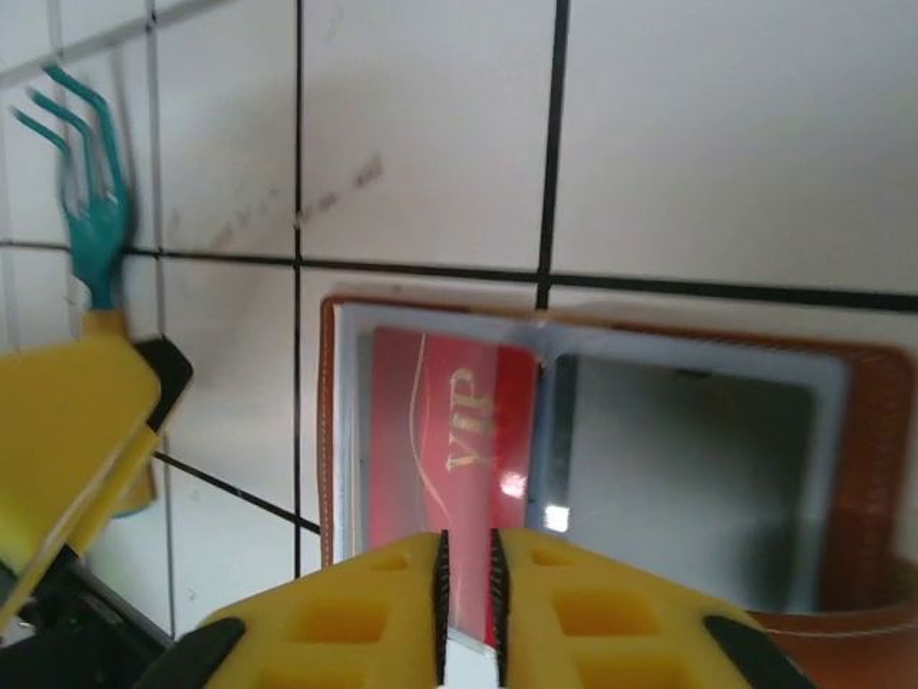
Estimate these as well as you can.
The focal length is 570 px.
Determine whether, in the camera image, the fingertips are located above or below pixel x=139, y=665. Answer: above
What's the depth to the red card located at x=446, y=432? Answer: 6.3 inches
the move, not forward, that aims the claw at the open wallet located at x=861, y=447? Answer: right by 3.0 inches, up by 0.3 inches
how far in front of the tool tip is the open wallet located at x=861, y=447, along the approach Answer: 0.9 inches
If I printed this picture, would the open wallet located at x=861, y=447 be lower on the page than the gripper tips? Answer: no
